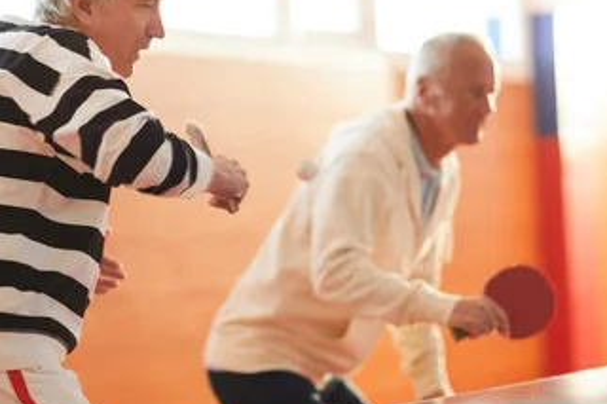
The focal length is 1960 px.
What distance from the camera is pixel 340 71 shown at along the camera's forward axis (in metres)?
6.22

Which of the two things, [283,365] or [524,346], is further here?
[524,346]

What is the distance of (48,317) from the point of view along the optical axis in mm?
2572

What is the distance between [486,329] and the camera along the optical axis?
11.6 ft

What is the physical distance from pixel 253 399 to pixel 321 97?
8.26 feet

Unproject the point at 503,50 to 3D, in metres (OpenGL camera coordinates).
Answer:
(0.74, 0.56, -7.25)

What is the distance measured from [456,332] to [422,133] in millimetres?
497

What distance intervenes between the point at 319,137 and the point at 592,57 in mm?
2311

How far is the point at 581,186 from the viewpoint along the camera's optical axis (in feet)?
24.9

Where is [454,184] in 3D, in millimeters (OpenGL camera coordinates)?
(308, 35, -4007)

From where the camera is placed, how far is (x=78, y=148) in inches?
98.0

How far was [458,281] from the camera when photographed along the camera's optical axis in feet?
22.5

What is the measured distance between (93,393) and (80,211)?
253cm

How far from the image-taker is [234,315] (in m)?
3.77

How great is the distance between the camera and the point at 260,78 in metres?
5.80

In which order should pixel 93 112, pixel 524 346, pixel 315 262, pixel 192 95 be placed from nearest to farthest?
pixel 93 112 → pixel 315 262 → pixel 192 95 → pixel 524 346

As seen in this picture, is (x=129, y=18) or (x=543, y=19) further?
(x=543, y=19)

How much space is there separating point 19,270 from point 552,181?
502 cm

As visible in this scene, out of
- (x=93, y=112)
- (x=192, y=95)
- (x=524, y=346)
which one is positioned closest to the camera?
(x=93, y=112)

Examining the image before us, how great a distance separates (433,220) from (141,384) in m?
1.61

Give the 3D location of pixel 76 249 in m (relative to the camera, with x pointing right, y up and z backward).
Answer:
(-0.30, -0.06, -2.60)

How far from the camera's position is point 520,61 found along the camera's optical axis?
23.9ft

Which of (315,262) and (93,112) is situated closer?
(93,112)
